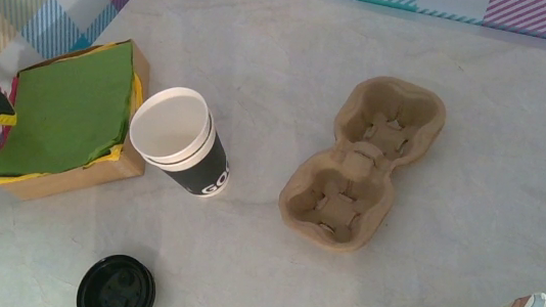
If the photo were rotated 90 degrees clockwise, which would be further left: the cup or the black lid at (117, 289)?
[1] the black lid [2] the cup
[1]
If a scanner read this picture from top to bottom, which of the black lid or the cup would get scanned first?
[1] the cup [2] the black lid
[1]
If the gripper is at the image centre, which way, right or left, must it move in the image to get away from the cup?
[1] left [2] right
[2]
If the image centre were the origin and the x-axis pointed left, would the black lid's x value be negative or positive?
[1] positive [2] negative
[1]
